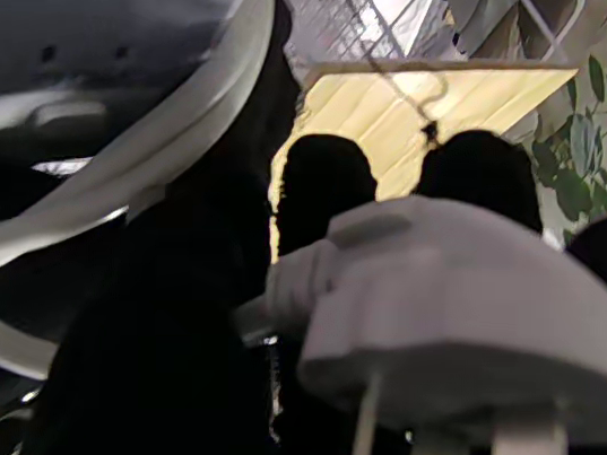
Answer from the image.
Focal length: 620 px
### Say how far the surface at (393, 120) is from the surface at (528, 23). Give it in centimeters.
60.6 cm

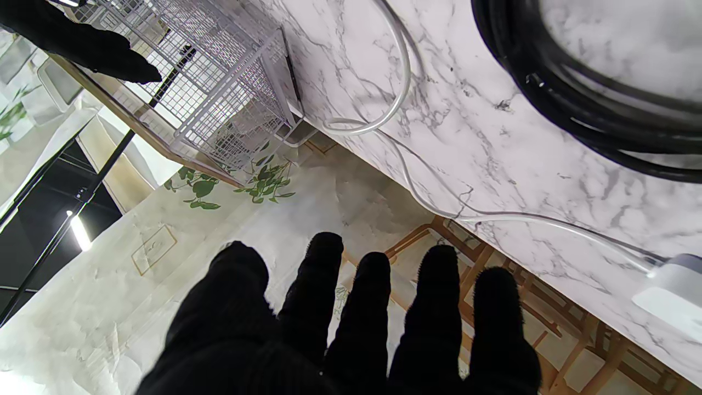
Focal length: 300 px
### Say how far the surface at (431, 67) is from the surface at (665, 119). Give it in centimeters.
12.5 cm

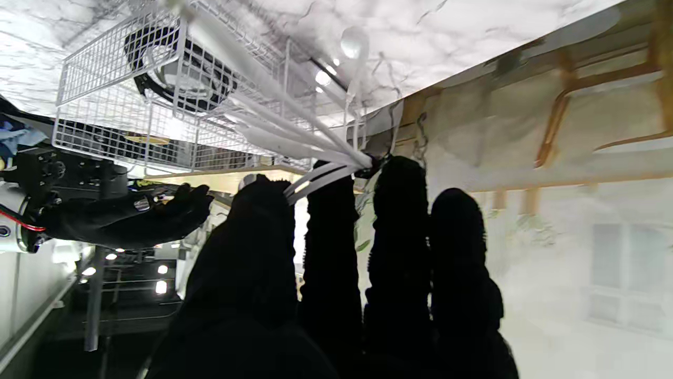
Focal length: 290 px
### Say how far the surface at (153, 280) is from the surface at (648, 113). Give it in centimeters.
683.1 cm

